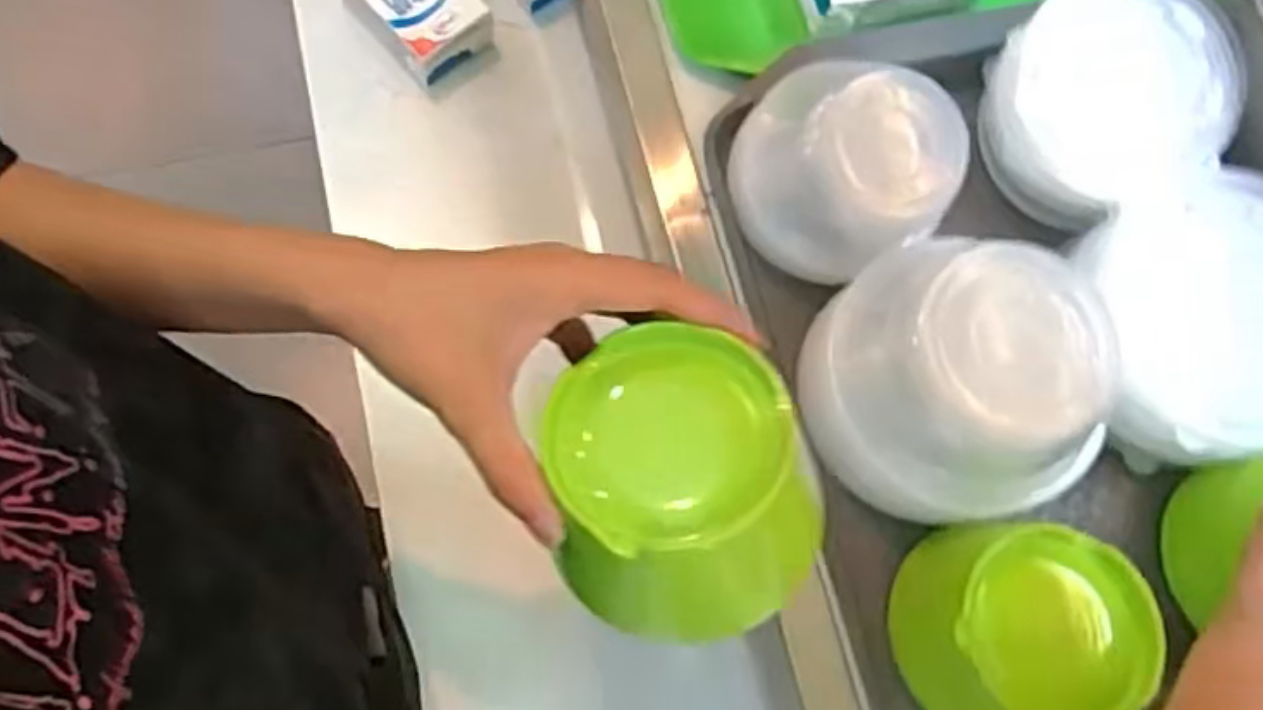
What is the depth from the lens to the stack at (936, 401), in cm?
52.0
